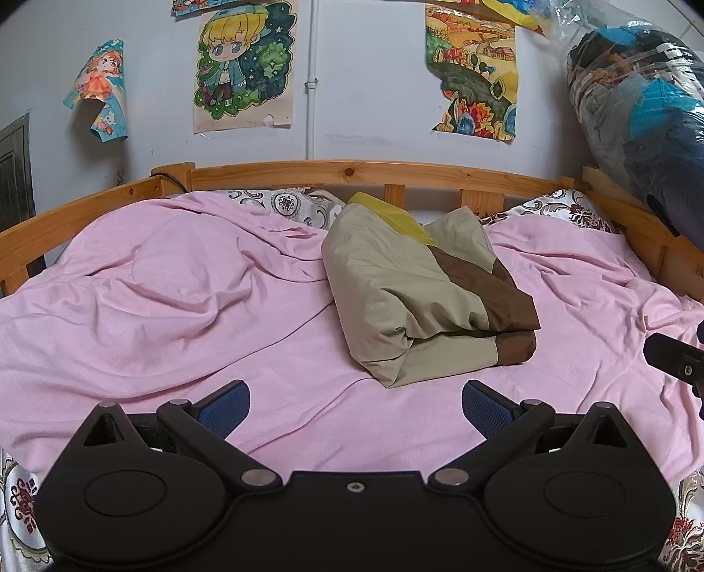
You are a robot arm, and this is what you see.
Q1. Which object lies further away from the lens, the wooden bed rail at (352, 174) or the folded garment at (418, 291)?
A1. It would be the wooden bed rail.

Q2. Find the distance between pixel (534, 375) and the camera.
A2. It's about 363 millimetres away.

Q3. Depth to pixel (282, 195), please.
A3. The camera is 667 millimetres from pixel (282, 195).

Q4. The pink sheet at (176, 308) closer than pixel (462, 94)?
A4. yep

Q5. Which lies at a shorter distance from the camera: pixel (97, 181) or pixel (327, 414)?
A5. Pixel (327, 414) is nearer.

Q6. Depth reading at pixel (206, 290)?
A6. The camera is 391 millimetres from pixel (206, 290).

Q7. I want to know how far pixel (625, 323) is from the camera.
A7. The camera is 400 millimetres from pixel (625, 323).

